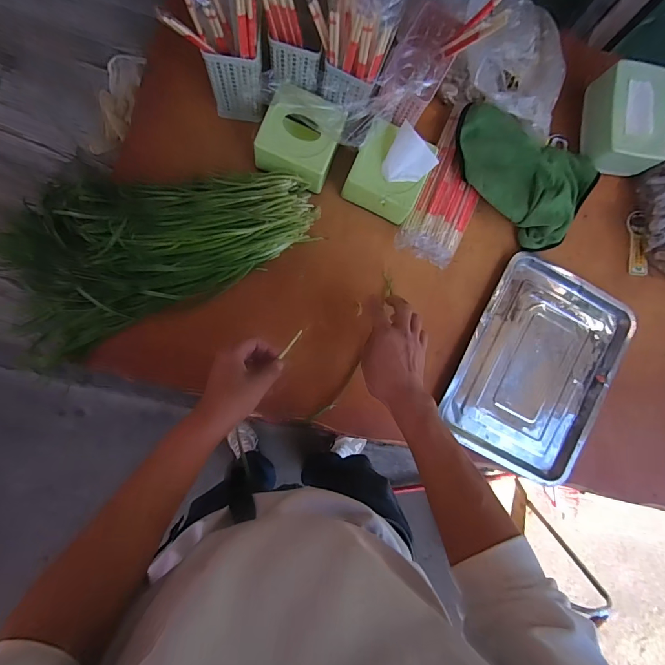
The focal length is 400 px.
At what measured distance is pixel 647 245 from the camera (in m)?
0.691

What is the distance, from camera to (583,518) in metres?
1.426

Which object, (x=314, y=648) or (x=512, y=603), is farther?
(x=512, y=603)

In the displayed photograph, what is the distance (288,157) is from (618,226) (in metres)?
0.597

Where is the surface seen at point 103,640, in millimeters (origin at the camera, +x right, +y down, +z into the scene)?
(-202, 271, 347)

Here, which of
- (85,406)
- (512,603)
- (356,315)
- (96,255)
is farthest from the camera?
(85,406)

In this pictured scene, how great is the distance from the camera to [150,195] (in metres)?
0.565

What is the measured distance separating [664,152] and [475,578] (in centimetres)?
71.2

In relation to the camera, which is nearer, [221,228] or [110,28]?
[221,228]

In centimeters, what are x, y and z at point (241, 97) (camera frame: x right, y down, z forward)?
(-13.1, -33.7, 57.2)

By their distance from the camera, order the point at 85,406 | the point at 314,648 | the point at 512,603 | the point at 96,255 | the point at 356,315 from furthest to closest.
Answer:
1. the point at 85,406
2. the point at 356,315
3. the point at 96,255
4. the point at 512,603
5. the point at 314,648

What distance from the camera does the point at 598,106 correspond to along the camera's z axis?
2.176ft

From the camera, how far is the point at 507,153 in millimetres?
636

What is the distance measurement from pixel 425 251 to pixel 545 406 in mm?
336

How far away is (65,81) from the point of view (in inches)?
25.36

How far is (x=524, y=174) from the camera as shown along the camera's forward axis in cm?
63.6

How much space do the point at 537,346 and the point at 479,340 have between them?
0.110m

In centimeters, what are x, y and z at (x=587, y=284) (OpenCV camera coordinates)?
(44.1, -8.4, 68.9)

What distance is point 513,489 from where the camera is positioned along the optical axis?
1.413 metres

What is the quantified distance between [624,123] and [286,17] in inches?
21.59

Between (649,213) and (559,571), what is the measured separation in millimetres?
1307

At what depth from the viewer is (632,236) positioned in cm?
71.0

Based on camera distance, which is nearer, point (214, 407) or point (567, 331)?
point (214, 407)
